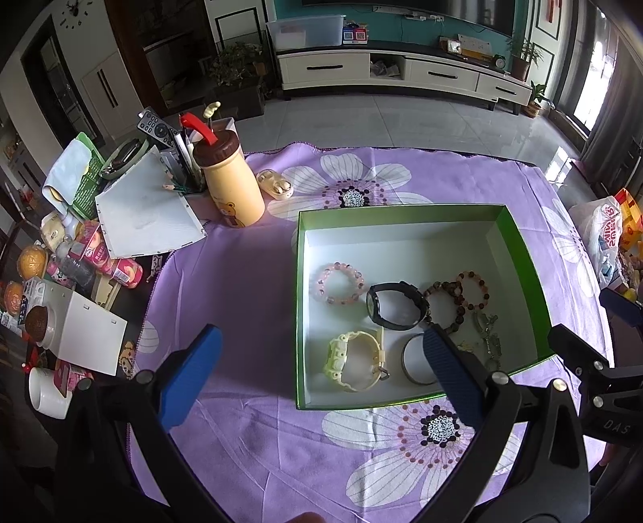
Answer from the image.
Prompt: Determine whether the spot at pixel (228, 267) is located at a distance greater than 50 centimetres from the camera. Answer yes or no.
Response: No

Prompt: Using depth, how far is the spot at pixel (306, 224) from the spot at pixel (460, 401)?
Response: Just about 25.2 centimetres.

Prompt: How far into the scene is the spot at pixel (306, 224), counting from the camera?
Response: That's 29.2 centimetres.

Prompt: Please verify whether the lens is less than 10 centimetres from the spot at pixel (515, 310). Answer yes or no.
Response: No

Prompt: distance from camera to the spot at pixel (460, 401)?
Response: 6.5 centimetres or so.

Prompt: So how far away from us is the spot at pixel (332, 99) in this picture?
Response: Around 148.2 centimetres.

